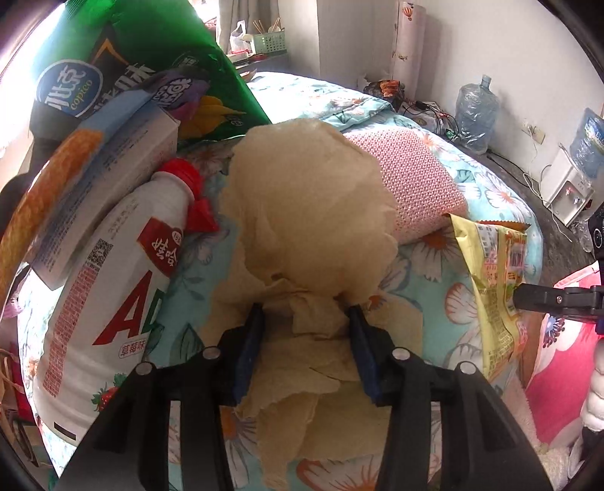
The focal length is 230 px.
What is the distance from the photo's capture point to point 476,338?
104mm

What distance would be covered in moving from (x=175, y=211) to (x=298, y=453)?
15.3 centimetres

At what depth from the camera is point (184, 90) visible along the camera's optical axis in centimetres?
11.1

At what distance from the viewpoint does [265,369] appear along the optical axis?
0.10m

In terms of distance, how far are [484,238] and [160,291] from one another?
18.3cm

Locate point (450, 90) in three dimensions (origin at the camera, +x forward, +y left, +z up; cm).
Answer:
(98.5, -95.6, 106.0)

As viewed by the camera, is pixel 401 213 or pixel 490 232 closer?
pixel 490 232

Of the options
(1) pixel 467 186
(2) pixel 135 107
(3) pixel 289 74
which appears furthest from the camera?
(3) pixel 289 74

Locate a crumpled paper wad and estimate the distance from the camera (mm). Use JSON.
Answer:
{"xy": [302, 211], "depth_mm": 88}

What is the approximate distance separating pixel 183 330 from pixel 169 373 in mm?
59

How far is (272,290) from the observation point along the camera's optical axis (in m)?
0.10

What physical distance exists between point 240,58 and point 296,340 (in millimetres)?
1257

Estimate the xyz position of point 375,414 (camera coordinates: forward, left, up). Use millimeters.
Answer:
(89, -35, -78)

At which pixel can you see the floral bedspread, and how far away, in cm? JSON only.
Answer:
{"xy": [490, 196], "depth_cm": 15.7}

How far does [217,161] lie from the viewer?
190mm

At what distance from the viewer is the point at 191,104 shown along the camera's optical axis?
13.3cm

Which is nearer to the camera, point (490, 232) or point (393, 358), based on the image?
point (393, 358)

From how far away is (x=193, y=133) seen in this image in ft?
0.64

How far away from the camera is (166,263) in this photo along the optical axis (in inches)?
4.76
